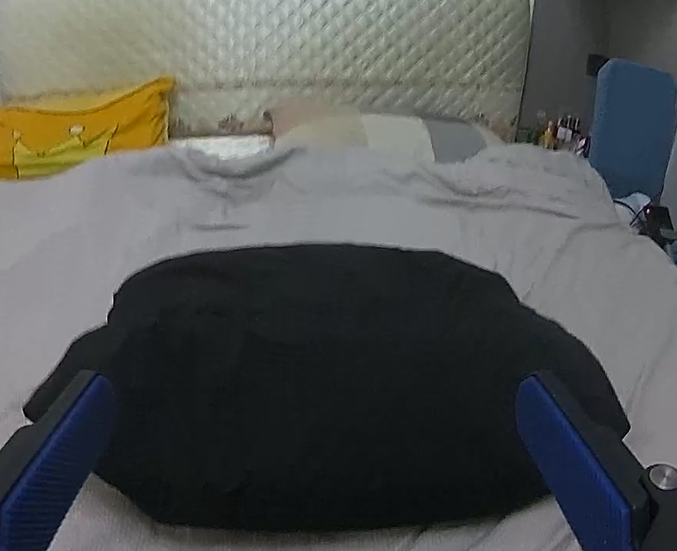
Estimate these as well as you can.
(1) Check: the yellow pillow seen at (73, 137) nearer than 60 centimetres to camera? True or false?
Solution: false
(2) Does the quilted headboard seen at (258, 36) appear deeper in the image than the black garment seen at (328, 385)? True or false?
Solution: true
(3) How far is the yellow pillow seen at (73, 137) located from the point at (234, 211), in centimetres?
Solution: My estimate is 57 centimetres.
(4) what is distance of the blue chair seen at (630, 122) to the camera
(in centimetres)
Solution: Roughly 111 centimetres.
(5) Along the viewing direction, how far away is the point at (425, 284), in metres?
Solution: Approximately 0.48 metres.
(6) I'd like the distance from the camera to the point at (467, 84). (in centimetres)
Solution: I'd estimate 137 centimetres.
